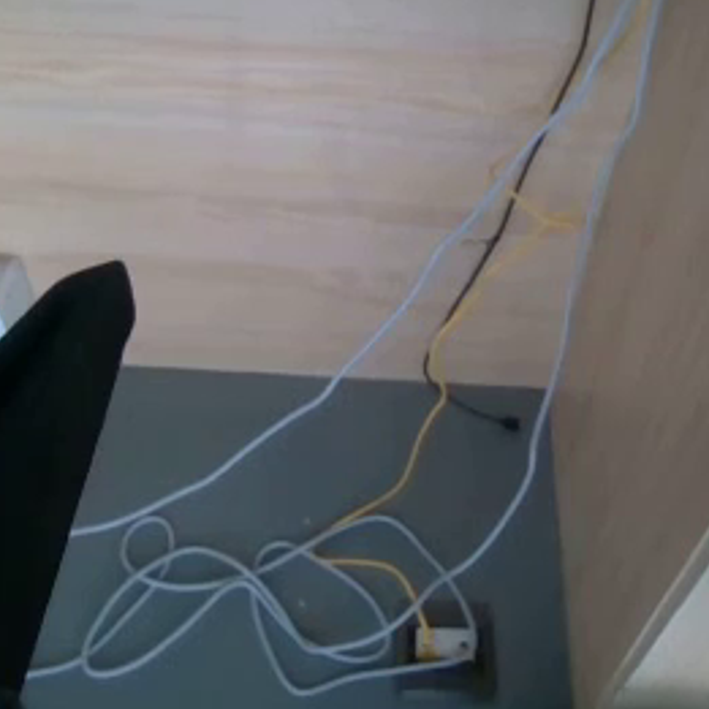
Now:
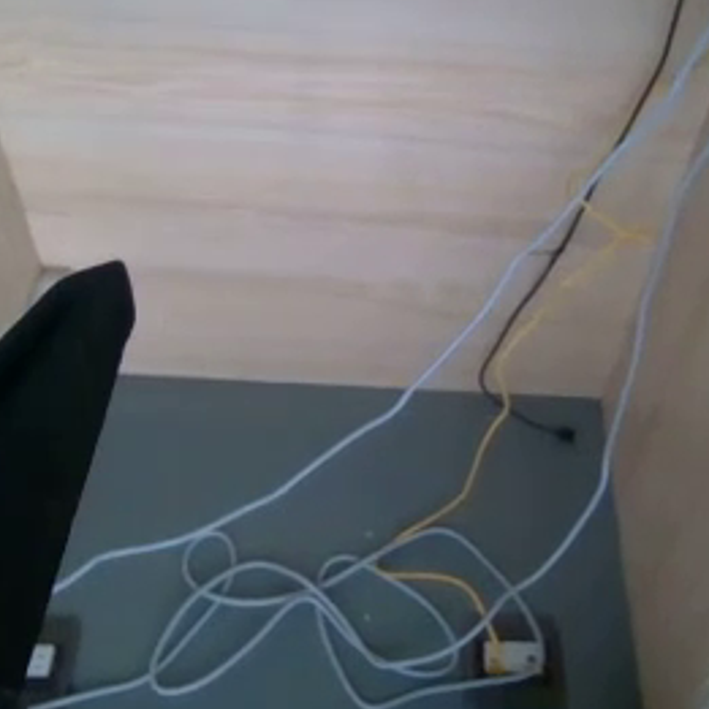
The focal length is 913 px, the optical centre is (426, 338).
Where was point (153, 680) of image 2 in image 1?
[85, 662]
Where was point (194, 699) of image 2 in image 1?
[126, 681]
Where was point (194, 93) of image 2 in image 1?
[122, 80]
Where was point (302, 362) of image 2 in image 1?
[248, 351]
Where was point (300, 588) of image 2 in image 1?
[235, 573]
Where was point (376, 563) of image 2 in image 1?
[312, 549]
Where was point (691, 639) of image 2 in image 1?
[610, 624]
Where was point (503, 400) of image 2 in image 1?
[441, 389]
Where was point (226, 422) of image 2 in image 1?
[171, 409]
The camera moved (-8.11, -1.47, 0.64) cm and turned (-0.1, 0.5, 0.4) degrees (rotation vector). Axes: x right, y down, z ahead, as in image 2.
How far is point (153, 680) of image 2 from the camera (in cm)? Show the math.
Match in image 1: (85, 662)
Lens distortion: small
Corrected for the turn = (85, 662) rotated by (0.1, -0.5, -0.4) degrees = (78, 664)
Parallax in x = 78 - 153 = -75 px
Pixels from centre = 78 - 426 = -348 px
Depth = (focal length * move right - pixels from centre * move ahead) / parallax = (913 * (-8.11) - (-348) * 0.64) / (-75) = (-7404.43 - (-222.72)) / (-75) = -7181.71 / (-75) = 95.8 cm
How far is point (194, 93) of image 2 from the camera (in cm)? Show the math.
Match in image 1: (122, 80)
Lens distortion: small
Corrected for the turn = (122, 80) rotated by (0.1, -0.5, -0.4) degrees = (111, 80)
Parallax in x = 111 - 194 = -83 px
Pixels from centre = 111 - 426 = -315 px
Depth = (focal length * move right - pixels from centre * move ahead) / parallax = (913 * (-8.11) - (-315) * 0.64) / (-83) = (-7404.43 - (-201.6)) / (-83) = -7202.83 / (-83) = 86.8 cm
